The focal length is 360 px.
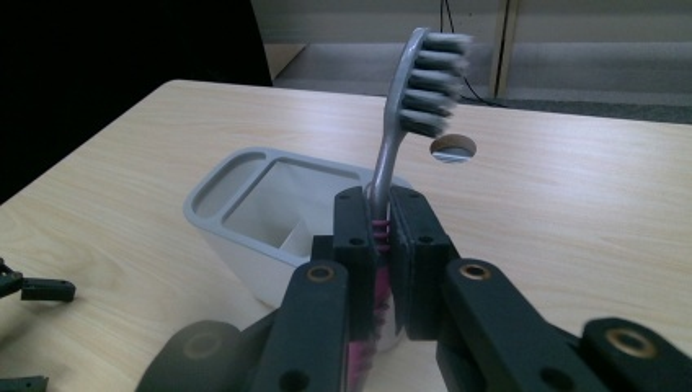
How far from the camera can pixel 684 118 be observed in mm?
1253

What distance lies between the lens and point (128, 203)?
1.441ft

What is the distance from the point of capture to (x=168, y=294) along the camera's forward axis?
1.087 ft

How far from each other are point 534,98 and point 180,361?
1.695 meters

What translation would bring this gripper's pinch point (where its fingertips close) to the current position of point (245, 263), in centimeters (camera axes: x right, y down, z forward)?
(-7.6, 3.9, 12.6)

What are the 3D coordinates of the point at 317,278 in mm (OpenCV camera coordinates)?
(-5, 16, 69)

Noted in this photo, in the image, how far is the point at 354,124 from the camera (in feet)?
1.515

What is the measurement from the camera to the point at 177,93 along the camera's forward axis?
0.626m

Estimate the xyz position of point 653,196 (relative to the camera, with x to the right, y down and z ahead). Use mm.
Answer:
(267, 1, 305)

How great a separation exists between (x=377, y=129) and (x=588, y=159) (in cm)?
22.7

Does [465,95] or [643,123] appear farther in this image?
[465,95]

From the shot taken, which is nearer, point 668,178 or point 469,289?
point 469,289

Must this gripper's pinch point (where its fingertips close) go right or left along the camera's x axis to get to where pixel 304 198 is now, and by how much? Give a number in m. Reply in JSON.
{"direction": "left", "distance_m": 0.042}

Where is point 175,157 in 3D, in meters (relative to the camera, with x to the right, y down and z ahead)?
(-0.235, -0.052, 0.489)

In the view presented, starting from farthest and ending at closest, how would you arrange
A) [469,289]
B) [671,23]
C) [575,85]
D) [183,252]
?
[575,85] → [671,23] → [183,252] → [469,289]

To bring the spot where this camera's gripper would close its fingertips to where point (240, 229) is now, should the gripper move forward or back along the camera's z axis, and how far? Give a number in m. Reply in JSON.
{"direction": "forward", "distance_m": 0.140}

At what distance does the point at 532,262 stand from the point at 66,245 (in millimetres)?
491

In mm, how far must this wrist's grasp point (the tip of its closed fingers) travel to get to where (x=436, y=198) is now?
252

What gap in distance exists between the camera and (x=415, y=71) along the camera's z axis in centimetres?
10.1

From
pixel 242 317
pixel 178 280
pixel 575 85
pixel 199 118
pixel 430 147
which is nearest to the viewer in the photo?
pixel 242 317

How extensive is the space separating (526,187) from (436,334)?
0.302 m

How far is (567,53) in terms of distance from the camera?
1638 millimetres

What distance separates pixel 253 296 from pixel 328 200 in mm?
117

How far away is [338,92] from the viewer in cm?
183.0

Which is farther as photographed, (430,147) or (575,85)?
(575,85)

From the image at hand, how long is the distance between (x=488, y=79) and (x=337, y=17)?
722 mm

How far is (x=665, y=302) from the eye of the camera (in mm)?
247
